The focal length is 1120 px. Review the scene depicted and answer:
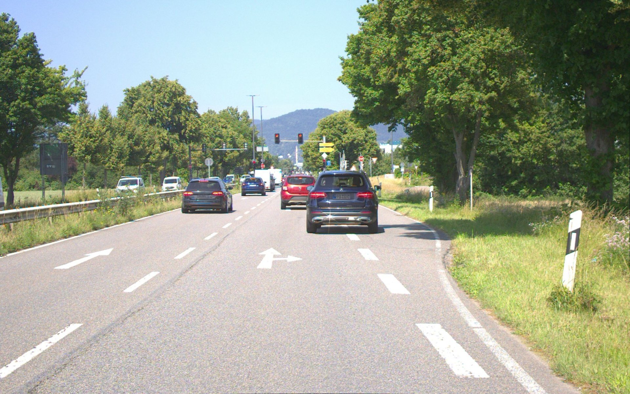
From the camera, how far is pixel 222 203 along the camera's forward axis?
1715 inches

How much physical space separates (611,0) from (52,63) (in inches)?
2171

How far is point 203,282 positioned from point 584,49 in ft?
40.1

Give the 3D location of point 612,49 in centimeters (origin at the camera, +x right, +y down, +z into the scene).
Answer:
(679, -323, 2552)

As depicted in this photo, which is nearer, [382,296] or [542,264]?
[382,296]

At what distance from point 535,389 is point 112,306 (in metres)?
6.37

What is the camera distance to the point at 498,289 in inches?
567

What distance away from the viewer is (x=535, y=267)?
59.7 feet

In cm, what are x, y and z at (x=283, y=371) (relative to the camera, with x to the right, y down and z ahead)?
(-23, 137, 871)

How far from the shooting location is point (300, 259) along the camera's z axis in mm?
20411

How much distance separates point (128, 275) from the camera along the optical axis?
56.8 ft

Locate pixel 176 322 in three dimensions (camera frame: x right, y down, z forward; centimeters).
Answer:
(-141, 132, 1161)

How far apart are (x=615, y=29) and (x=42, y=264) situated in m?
13.3

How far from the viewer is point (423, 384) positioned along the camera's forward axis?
830 cm

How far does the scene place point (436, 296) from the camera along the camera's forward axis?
1435 centimetres

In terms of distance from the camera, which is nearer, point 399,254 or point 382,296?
point 382,296

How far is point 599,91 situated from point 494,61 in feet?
66.4

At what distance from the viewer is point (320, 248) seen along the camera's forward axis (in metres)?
23.4

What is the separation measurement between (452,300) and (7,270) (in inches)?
311

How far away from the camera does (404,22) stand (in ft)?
140

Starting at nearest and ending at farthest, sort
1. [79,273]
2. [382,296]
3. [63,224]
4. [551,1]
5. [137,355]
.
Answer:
[137,355]
[382,296]
[79,273]
[551,1]
[63,224]

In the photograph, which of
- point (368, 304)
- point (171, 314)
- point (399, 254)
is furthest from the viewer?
point (399, 254)
